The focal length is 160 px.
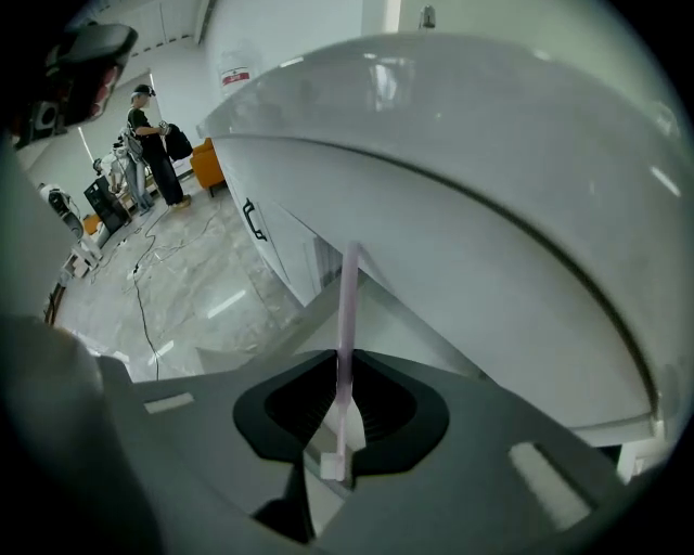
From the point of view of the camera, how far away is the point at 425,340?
0.212 metres

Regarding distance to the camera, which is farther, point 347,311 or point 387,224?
point 347,311

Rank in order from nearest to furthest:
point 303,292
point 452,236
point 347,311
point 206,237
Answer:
point 452,236
point 347,311
point 303,292
point 206,237

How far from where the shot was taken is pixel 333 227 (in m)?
0.134

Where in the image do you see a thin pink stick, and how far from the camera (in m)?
[347, 309], 0.113 m

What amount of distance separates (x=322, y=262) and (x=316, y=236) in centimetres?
4.8

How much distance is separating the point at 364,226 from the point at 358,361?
0.085 metres

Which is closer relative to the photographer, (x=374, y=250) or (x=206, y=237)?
(x=374, y=250)

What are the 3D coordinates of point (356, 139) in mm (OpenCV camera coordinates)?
(4, -60, 61)

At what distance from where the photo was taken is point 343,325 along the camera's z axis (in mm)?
111

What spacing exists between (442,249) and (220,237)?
154.1cm

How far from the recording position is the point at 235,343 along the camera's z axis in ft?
2.257

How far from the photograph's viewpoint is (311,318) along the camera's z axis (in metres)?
0.208

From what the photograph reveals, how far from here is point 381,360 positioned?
8.7cm

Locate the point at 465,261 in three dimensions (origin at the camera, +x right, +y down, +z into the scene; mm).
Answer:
(52, -5, 63)

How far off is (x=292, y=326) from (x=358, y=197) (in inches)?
6.73

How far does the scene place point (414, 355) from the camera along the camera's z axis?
0.207m

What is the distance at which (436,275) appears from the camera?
0.081 m
